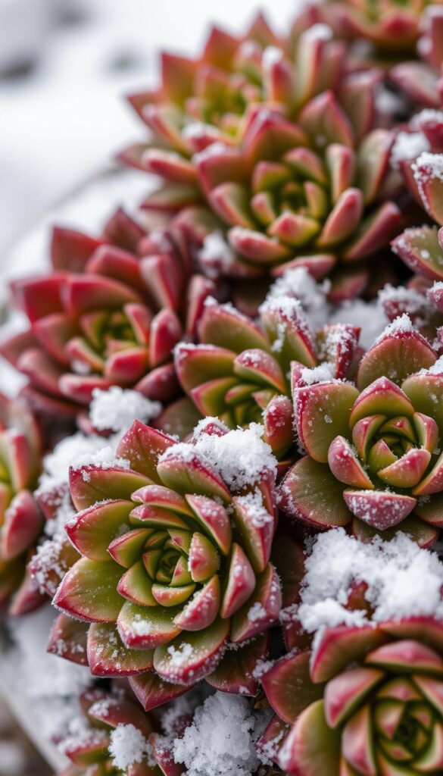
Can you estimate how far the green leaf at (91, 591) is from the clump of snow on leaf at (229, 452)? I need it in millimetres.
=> 60 mm.
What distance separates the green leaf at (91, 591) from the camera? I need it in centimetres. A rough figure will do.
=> 35 cm.
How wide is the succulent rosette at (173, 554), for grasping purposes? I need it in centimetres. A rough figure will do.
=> 8 cm.
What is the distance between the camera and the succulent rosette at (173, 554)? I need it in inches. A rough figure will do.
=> 14 in.
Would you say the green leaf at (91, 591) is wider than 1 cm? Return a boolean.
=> True
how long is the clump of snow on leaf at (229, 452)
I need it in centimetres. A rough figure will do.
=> 3 cm.
